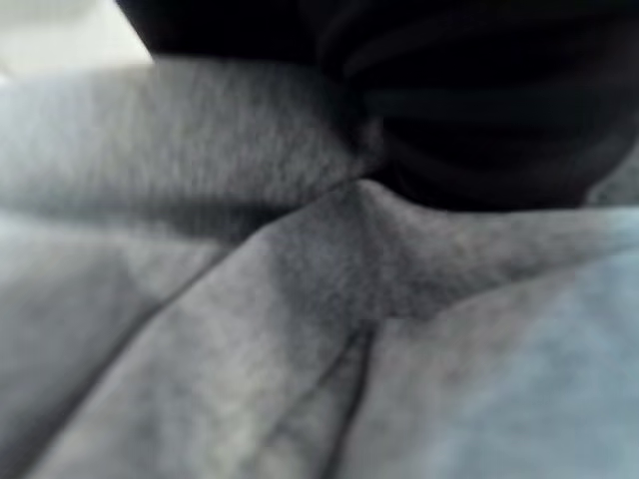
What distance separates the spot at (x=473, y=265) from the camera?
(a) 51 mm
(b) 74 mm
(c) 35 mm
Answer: b
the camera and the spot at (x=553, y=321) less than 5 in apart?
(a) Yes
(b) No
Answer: a
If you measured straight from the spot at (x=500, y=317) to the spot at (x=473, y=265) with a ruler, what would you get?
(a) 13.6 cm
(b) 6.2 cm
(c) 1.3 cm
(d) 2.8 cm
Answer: c
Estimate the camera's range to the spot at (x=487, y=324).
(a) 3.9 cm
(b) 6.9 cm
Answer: b
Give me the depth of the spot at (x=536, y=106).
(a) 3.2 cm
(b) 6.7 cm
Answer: b
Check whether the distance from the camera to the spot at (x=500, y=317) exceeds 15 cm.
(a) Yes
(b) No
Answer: b
